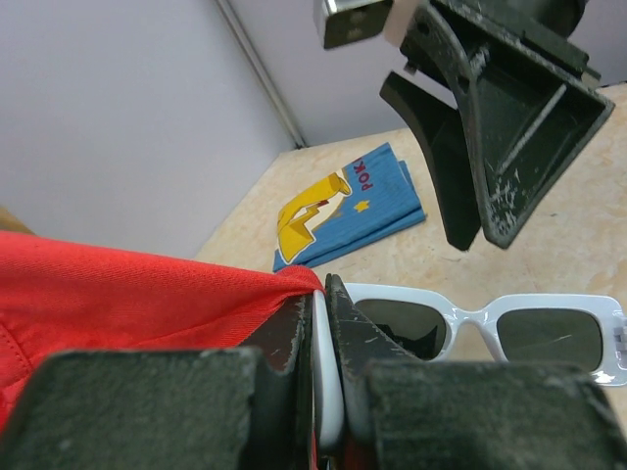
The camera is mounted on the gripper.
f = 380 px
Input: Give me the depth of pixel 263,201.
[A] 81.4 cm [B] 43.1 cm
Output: [A]
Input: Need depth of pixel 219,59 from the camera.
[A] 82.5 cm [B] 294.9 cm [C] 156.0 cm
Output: [A]
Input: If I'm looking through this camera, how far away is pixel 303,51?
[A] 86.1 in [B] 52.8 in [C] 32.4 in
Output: [C]
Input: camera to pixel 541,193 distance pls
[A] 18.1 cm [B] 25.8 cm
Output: [A]
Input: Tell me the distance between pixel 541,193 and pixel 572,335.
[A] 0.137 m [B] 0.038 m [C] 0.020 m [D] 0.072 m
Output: [D]
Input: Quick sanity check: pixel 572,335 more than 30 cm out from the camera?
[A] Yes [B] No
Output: [B]
